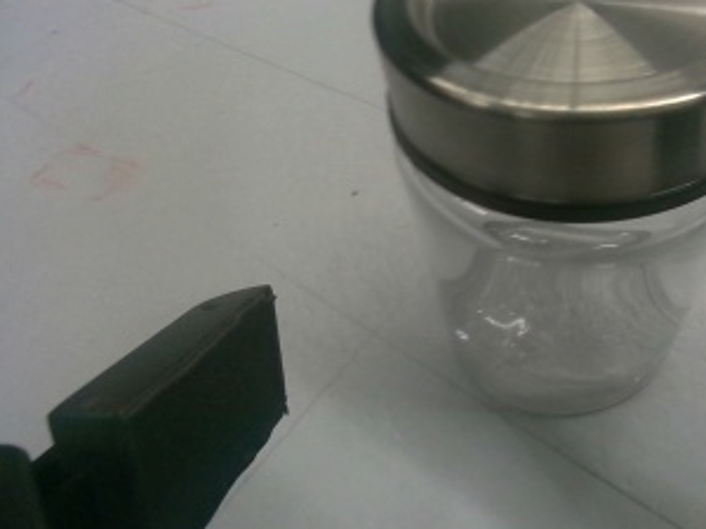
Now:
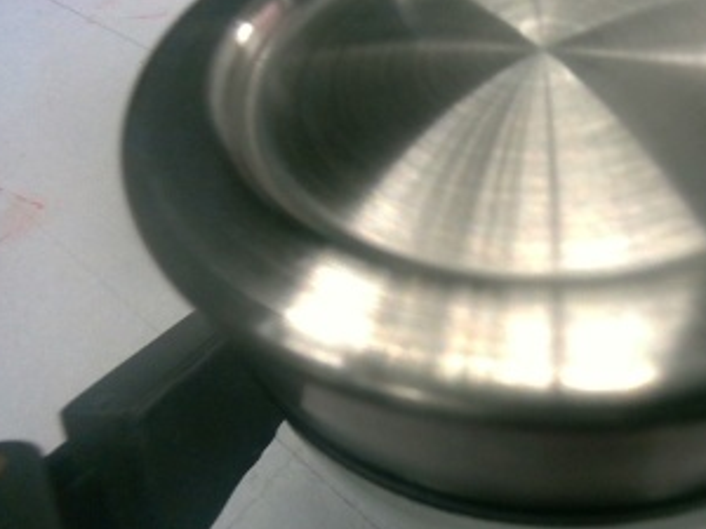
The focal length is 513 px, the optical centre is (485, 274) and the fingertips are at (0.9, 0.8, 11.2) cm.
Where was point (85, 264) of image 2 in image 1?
[183, 208]
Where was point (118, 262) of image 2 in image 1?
[214, 207]
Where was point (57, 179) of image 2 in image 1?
[144, 143]
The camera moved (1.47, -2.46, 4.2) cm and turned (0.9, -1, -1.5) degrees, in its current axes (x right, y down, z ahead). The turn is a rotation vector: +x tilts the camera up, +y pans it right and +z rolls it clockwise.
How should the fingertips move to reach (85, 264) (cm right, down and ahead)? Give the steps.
Same point in image 1: (183, 208)
Lens distortion: small
With the camera's turn undone = (183, 208) rotated by (-0.9, 1, 1.5) degrees = (197, 209)
Disparity in x = 197 − 85 = 112 px
Pixels from centre = 197 − 485 = -288 px
Depth = (focal length × move right − pixels from centre × move ahead) / disparity = (513 × 1.47 − (-288) × 4.2) / 112 = (754.11 − (-1209.6)) / 112 = 1963.71 / 112 = 17.5 cm
Right of the camera ≈ -13.8 cm
Down from the camera ≈ -0.3 cm
Offset = (right, down, depth) − fingertips = (-13.8, -0.3, 17.5) − (0.9, 0.8, 11.2) = (-14.7, -1.1, 6.3) cm
Would the fingertips close on that exact spot? no
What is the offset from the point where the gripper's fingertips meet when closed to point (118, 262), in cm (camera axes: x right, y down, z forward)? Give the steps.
Same point in image 1: (214, 207)
Lens distortion: small
With the camera's turn undone = (214, 207) rotated by (-0.9, 1, 1.5) degrees = (228, 209)
Disparity in x = 228 − 118 = 110 px
Pixels from centre = 228 − 485 = -257 px
Depth = (focal length × move right − pixels from centre × move ahead) / disparity = (513 × 1.47 − (-257) × 4.2) / 110 = (754.11 − (-1079.4)) / 110 = 1833.51 / 110 = 16.7 cm
Right of the camera = (x − centre x) × depth / focal length = (118 − 485) × 16.7 / 513 = -11.9 cm
Down from the camera = (y − centre y) × depth / focal length = (262 − 274) × 16.7 / 513 = -0.4 cm
Offset = (right, down, depth) − fingertips = (-11.9, -0.4, 16.7) − (0.9, 0.8, 11.2) = (-12.8, -1.2, 5.5) cm
Would the fingertips close on that exact spot? no
